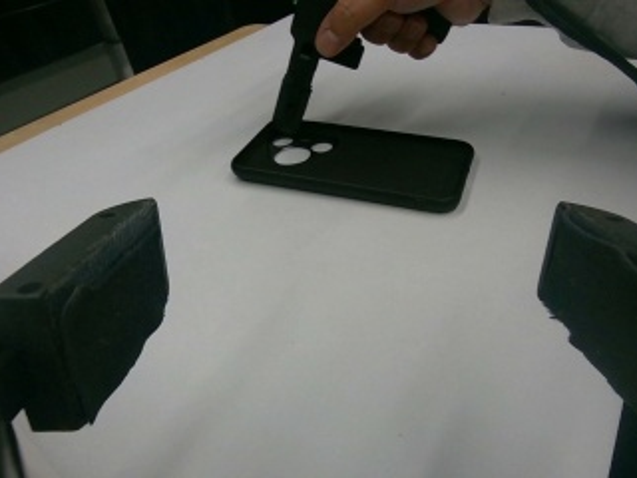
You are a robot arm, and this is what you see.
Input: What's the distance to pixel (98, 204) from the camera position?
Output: 322 millimetres from the camera.
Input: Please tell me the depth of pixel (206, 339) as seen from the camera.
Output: Roughly 218 millimetres.
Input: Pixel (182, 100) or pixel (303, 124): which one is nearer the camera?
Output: That would be pixel (303, 124).
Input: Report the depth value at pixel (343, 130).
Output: Approximately 358 millimetres.
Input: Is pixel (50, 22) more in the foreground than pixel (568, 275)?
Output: No
